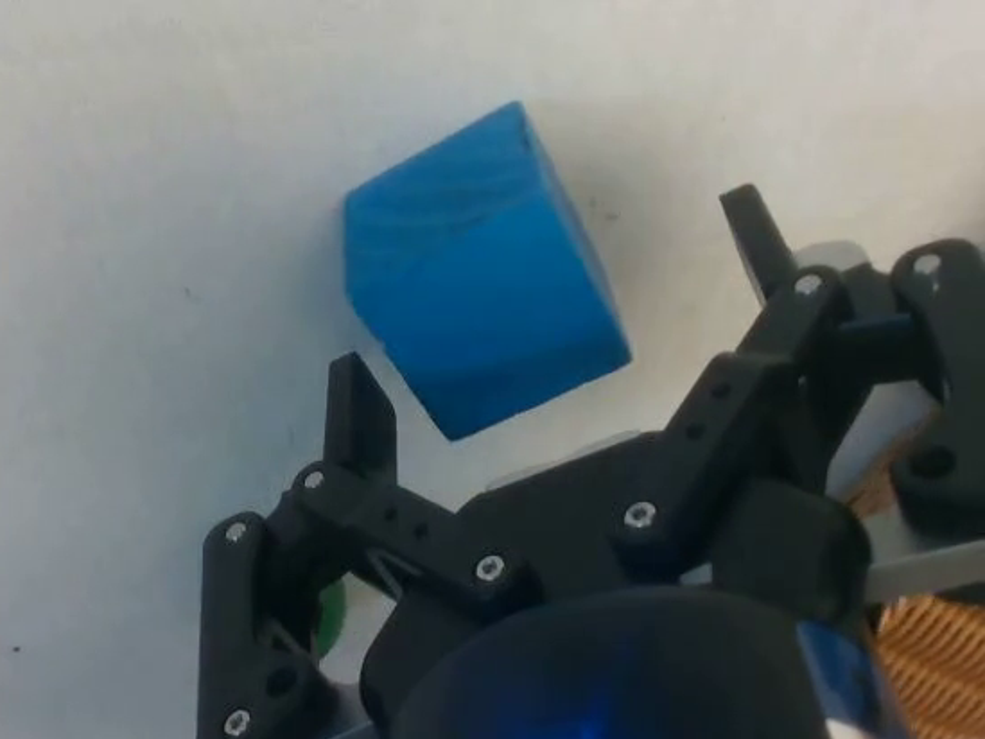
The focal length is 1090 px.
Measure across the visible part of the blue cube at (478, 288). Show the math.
Physical size ≈ 6.6 cm
Opposite edges: (413, 158), (536, 403)
Apparent size = √((536 − 413)² + (403 − 158)²) = 274 px
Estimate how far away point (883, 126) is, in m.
0.271
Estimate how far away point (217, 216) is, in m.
0.275
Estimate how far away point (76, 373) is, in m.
0.302
